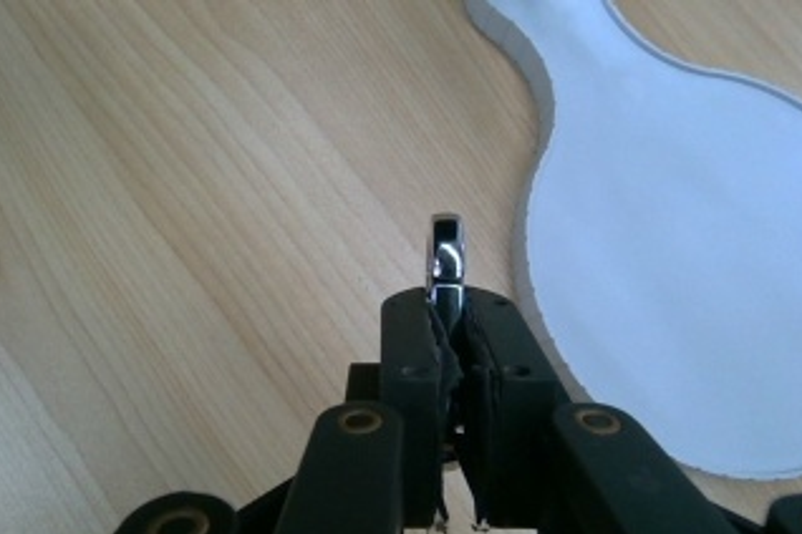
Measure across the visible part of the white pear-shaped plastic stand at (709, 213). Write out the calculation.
Real span: about 17.1 cm
Endpoints: (683, 64), (755, 478)
Span in pixels = sqrt((755 - 683)^2 + (478 - 64)^2) = 420 px
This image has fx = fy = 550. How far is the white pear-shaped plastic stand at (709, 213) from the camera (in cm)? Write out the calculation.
Distance from the camera = focal length * real span / span in pixels = 550 * 17.1 / 420 = 22.4 cm
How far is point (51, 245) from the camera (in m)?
0.201
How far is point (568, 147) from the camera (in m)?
0.220
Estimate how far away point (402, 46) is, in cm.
23.5
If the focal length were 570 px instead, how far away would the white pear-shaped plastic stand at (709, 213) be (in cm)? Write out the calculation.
Distance from the camera = focal length * real span / span in pixels = 570 * 17.1 / 420 = 23.2 cm
